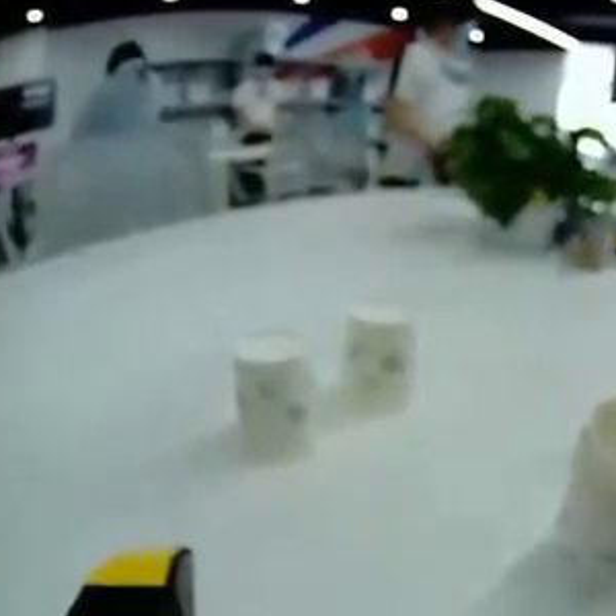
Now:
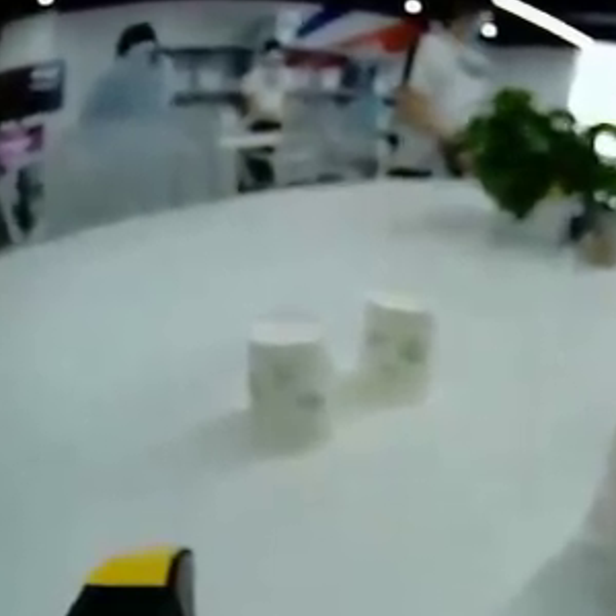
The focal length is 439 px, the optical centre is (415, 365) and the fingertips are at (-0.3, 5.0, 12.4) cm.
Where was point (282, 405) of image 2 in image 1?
[271, 416]
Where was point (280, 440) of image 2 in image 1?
[268, 450]
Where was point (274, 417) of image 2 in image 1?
[261, 429]
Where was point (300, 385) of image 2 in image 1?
[285, 398]
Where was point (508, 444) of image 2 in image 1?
[486, 449]
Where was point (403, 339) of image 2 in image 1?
[383, 351]
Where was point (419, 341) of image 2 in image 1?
[400, 353]
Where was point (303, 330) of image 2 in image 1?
[285, 347]
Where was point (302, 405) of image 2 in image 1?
[289, 416]
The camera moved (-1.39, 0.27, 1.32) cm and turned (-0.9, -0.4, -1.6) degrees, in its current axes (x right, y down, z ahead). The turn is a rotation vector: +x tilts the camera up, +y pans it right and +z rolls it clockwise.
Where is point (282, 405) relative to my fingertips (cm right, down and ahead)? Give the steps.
Same point in image 1: (271, 416)
Lens distortion: too large to triangulate
Depth ≈ 28.6 cm
Right of the camera ≈ -9.0 cm
Down from the camera ≈ 2.7 cm
Offset = (right, down, depth) − fingertips = (-9.0, 2.7, 28.6) − (-0.3, 5.0, 12.4) = (-8.7, -2.3, 16.2) cm
Would the fingertips close on that exact spot? no
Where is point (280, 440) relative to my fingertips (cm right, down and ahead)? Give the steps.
Same point in image 1: (268, 450)
Lens distortion: too large to triangulate
Depth ≈ 30.2 cm
Right of the camera ≈ -9.7 cm
Down from the camera ≈ 5.4 cm
Offset = (right, down, depth) − fingertips = (-9.7, 5.4, 30.2) − (-0.3, 5.0, 12.4) = (-9.4, 0.4, 17.8) cm
Would the fingertips close on that exact spot? no
